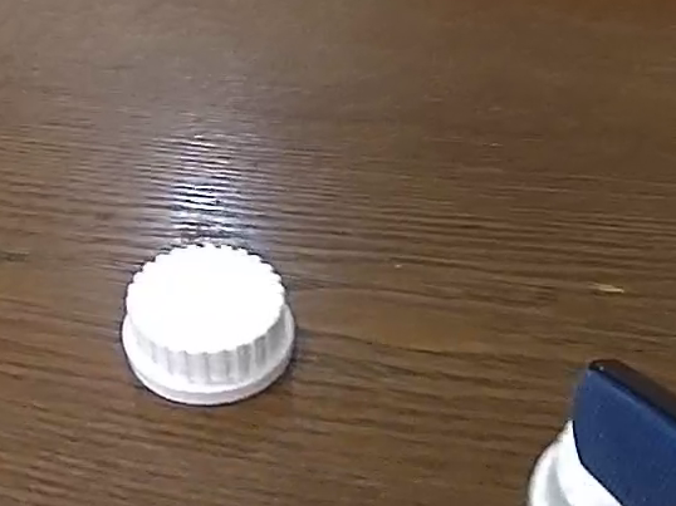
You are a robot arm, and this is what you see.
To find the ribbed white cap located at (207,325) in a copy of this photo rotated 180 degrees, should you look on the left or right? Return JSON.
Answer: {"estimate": "right"}
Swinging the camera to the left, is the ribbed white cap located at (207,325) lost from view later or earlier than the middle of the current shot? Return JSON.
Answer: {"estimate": "later"}
